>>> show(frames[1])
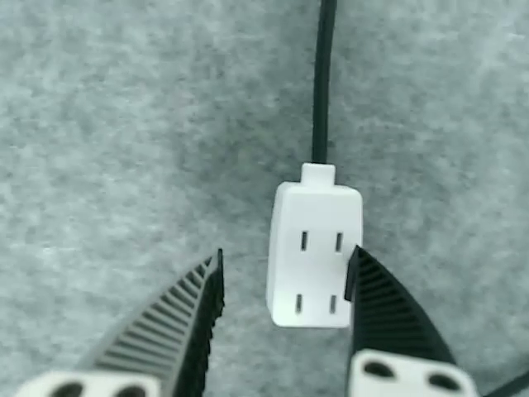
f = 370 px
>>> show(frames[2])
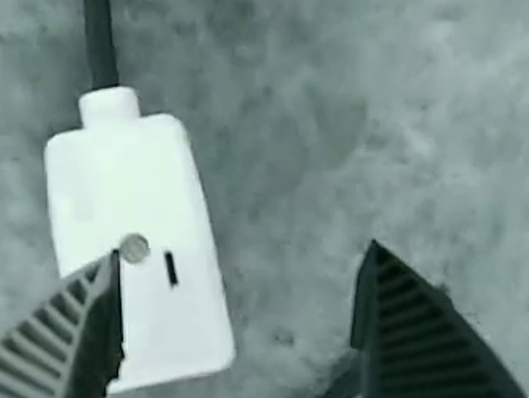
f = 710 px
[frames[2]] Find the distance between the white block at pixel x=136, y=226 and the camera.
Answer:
roughly 13.6 centimetres
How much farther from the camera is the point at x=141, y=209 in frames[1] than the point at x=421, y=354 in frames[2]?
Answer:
4.4 centimetres
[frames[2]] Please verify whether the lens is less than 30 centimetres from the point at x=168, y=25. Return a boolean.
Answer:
true
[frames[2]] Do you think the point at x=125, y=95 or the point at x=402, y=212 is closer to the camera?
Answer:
the point at x=125, y=95
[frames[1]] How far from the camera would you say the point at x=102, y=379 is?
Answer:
roughly 7.2 centimetres
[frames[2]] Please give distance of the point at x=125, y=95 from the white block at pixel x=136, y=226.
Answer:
roughly 2.6 centimetres
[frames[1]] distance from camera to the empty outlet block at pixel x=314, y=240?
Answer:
roughly 12.6 centimetres
